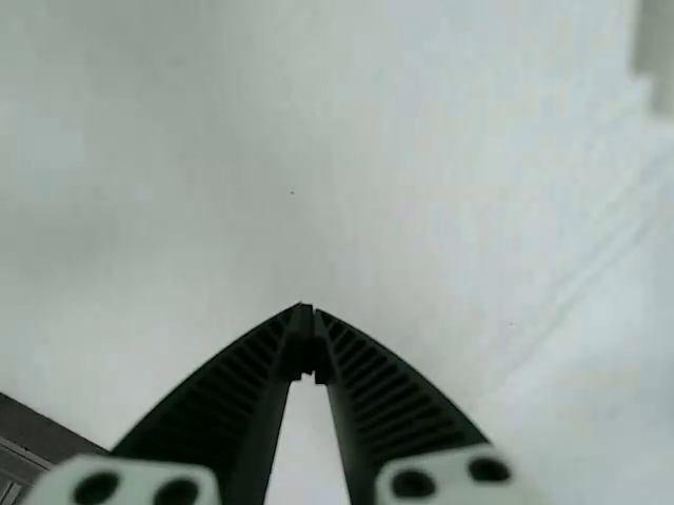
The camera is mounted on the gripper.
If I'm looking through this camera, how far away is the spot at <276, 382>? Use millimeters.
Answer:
I'd say 105 mm.
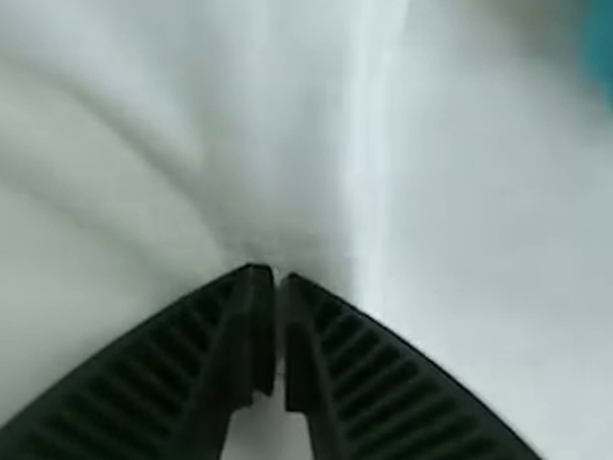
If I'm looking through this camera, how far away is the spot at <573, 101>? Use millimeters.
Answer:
I'd say 124 mm.
